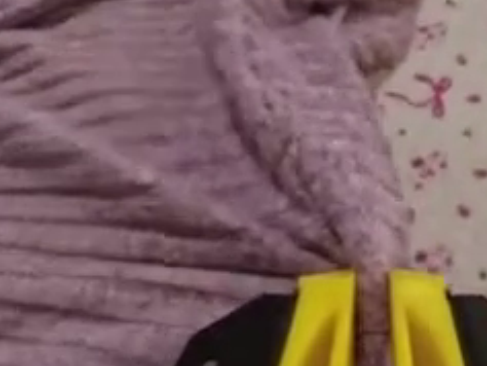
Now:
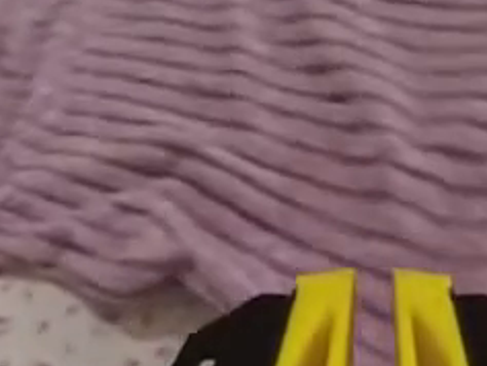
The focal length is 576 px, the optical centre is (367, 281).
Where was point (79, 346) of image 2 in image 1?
out of view
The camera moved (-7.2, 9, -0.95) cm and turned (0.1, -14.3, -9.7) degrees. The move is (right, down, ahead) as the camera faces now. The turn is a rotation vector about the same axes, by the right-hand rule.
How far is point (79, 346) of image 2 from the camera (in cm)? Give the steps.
Same point in image 1: out of view, so can't triangulate
Estimated depth ~ 28.4 cm
